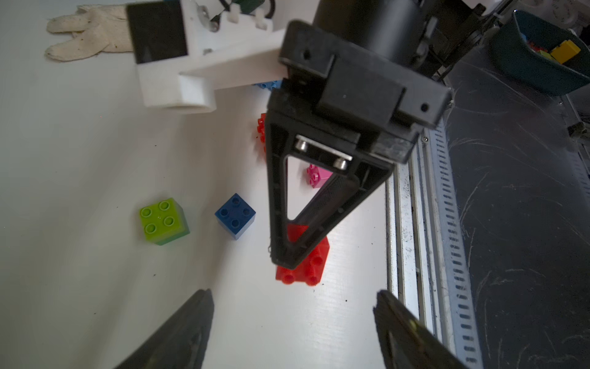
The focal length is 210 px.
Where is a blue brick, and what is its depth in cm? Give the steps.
Position in the image: (234, 214)
Edge pixels: (224, 204), (247, 228)
Apparent size = √((247 - 224)² + (228 - 204)²) = 33 px
True size ≈ 3.5 cm
Depth = focal length · true size / apparent size = 210 · 3.5 / 33 = 22.3 cm
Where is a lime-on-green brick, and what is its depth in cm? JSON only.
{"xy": [164, 226], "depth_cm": 20.3}
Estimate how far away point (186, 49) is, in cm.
10.4
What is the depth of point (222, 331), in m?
0.22
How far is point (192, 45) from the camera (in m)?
0.10
